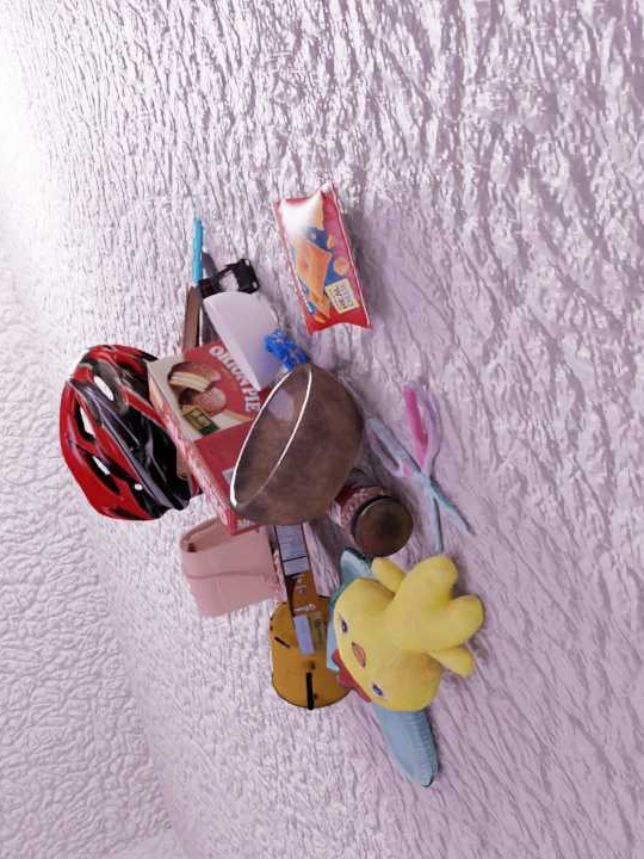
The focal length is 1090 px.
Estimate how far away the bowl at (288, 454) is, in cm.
105.2
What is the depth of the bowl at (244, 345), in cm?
117.7
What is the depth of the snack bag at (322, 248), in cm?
97.3
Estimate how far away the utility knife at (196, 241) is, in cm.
133.4
